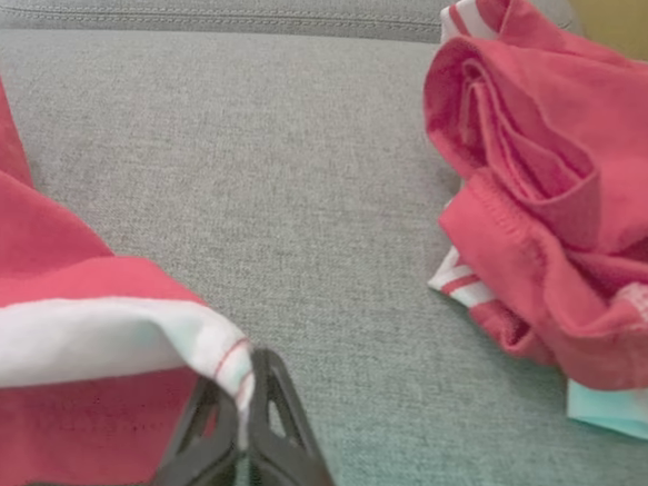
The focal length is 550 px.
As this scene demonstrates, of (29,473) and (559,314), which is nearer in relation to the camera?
(29,473)

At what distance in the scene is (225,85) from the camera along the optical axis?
0.830 ft

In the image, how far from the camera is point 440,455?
123 mm

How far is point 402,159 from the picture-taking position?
214 millimetres

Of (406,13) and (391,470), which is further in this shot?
(406,13)

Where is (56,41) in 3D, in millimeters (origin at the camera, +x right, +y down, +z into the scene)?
(-143, -108, 291)

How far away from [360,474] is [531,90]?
0.109 meters

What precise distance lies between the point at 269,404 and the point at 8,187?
9.8 cm

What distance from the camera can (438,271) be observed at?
16.5 cm

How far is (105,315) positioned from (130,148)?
0.116 metres

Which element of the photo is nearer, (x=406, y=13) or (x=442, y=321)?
(x=442, y=321)

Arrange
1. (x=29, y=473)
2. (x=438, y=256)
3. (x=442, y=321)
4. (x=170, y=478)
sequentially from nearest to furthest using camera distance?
1. (x=170, y=478)
2. (x=29, y=473)
3. (x=442, y=321)
4. (x=438, y=256)

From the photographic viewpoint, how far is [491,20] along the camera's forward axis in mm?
232

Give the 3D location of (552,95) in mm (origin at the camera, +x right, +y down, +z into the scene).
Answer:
(66, -42, 179)

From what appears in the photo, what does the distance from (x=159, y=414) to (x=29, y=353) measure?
0.097 ft

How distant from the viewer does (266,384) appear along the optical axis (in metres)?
0.089

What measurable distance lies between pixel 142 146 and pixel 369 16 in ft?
1.103

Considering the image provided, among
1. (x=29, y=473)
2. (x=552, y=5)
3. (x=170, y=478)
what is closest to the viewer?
(x=170, y=478)

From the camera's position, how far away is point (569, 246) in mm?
144

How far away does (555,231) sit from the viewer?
0.143m

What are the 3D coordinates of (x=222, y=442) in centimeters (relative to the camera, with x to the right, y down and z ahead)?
(-1.4, 2.9, 7.5)

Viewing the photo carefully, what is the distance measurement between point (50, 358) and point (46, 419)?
0.77 inches

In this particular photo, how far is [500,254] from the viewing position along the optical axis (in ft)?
0.468
